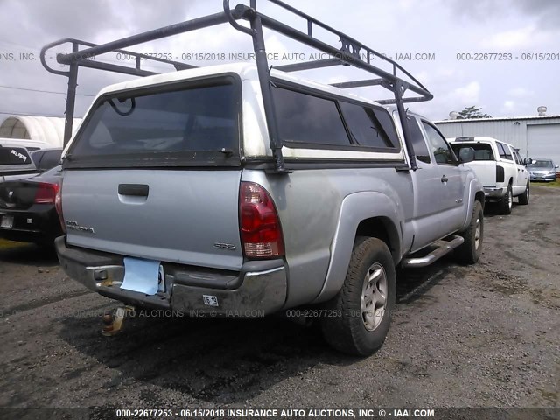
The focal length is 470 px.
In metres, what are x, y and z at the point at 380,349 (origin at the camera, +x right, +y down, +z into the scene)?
(0.76, 1.06, 3.57)

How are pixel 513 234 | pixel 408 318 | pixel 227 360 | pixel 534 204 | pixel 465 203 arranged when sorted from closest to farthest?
pixel 227 360 → pixel 408 318 → pixel 465 203 → pixel 513 234 → pixel 534 204

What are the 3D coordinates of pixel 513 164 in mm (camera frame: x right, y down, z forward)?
(6163, -1191, 12406)

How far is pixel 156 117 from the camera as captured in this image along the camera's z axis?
3.21m

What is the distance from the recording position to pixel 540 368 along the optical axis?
10.8 ft

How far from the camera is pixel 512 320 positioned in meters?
4.22

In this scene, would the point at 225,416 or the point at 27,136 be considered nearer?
the point at 225,416

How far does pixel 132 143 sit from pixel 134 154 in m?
0.17

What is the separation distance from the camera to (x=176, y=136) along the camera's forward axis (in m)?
3.02

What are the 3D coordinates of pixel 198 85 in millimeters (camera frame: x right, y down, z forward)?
(-526, -801, 3016)

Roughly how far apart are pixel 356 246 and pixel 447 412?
118 cm

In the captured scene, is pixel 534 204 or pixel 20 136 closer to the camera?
pixel 534 204

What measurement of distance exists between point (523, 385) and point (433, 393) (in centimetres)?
64

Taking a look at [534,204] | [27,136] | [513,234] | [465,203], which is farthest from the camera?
[27,136]

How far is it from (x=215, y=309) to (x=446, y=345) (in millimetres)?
2026

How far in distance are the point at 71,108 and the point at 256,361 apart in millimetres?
2667

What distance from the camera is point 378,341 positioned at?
345 centimetres

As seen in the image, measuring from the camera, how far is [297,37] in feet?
9.80

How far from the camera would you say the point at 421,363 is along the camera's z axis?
3.33 m

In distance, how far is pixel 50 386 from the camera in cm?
302

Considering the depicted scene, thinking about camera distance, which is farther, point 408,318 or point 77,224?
point 408,318

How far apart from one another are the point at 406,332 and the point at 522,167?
40.1 feet

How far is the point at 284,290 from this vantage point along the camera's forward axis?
104 inches
